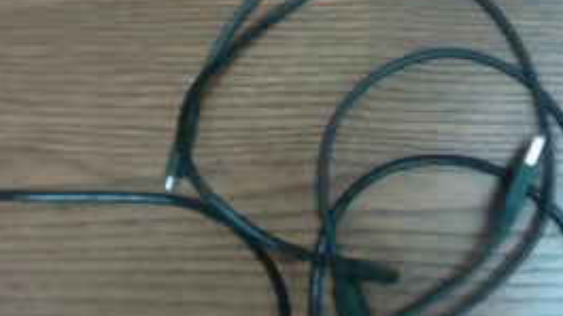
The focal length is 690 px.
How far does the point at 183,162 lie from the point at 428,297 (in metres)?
0.13

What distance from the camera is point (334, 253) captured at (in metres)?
0.31

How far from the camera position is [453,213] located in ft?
0.99

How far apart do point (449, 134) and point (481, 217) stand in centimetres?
4.0

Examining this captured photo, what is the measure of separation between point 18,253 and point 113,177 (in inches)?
2.36

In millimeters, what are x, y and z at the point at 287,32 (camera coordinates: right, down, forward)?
(4, -60, 334)

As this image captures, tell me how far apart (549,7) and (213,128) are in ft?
0.55

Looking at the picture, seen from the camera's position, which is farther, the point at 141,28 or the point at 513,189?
the point at 141,28

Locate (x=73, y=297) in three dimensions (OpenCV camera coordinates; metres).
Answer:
(-0.096, 0.067, 0.348)

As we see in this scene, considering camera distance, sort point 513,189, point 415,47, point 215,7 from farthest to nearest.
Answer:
point 215,7
point 415,47
point 513,189

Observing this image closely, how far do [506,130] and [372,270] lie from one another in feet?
0.29

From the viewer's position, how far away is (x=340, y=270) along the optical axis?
12.10 inches

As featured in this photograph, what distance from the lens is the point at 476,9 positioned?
310 mm

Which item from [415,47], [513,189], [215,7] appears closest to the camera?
[513,189]

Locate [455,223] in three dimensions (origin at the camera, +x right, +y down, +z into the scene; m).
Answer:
(0.078, 0.030, 0.301)

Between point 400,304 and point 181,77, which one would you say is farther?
point 181,77

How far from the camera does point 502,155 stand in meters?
0.30

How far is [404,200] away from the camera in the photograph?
0.31 metres

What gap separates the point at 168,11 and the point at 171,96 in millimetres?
42

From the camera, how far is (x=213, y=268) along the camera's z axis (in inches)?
13.00

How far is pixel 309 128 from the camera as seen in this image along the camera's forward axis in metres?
0.33

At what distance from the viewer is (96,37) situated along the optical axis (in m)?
0.36

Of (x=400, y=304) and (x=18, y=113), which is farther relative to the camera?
(x=18, y=113)
